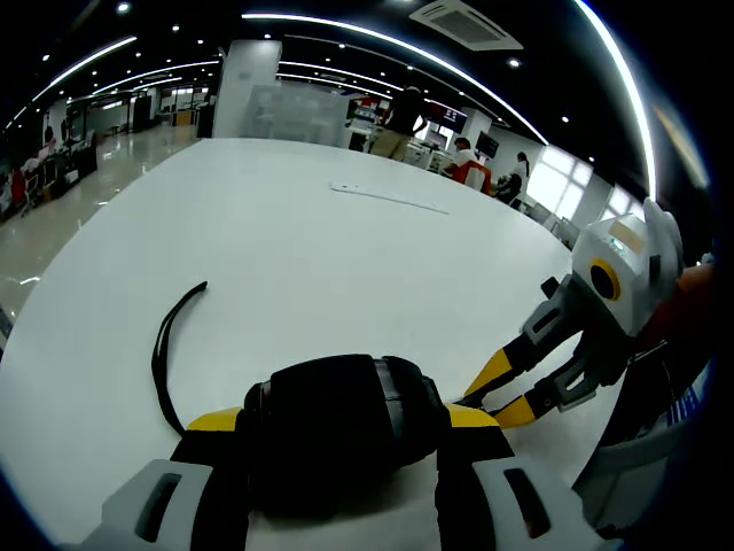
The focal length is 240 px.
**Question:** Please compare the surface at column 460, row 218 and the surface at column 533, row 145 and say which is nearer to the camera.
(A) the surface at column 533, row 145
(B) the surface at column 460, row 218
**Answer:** (B)

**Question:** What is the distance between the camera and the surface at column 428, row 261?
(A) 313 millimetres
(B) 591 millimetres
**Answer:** (A)

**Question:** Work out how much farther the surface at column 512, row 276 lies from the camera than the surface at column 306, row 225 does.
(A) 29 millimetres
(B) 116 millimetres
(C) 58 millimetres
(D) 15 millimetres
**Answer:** (C)

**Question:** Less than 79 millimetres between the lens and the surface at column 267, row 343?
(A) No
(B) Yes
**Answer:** (A)

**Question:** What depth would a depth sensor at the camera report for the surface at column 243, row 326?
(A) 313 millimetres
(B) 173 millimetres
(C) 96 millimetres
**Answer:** (B)

